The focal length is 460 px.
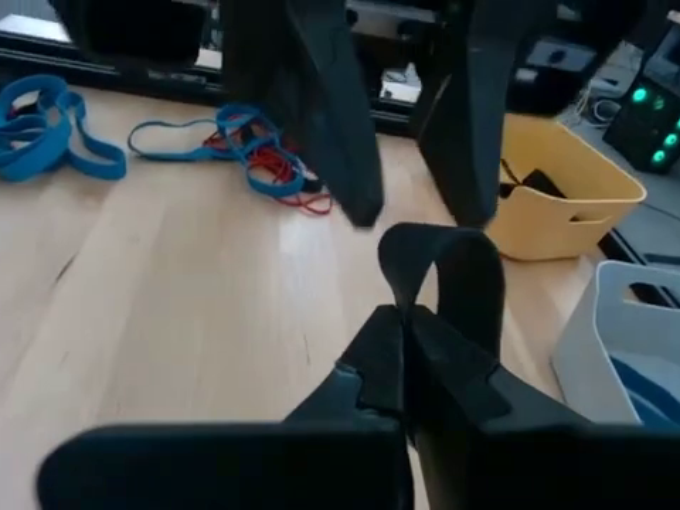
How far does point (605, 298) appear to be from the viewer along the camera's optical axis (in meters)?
0.324

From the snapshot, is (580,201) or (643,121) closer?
(580,201)

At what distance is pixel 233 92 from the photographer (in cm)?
15.1

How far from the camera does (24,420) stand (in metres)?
0.237

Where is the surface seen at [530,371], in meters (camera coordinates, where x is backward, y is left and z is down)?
(-0.328, -0.137, 0.084)

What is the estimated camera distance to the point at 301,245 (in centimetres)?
38.5

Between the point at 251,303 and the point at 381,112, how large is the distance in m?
0.361

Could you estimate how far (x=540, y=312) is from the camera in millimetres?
381

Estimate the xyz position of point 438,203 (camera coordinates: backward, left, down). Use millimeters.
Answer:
(-483, -103, -54)

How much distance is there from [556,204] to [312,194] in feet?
0.712

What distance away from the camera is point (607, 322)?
0.340 metres

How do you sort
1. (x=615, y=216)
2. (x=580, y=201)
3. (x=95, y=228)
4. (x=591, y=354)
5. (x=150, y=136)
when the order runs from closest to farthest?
(x=591, y=354), (x=95, y=228), (x=580, y=201), (x=615, y=216), (x=150, y=136)

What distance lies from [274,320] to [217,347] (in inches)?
1.71

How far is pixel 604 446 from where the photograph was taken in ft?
0.111

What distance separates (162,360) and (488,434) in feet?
0.849

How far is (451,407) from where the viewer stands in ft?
0.218

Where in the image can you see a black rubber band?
[439,265]

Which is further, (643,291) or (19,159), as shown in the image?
(19,159)
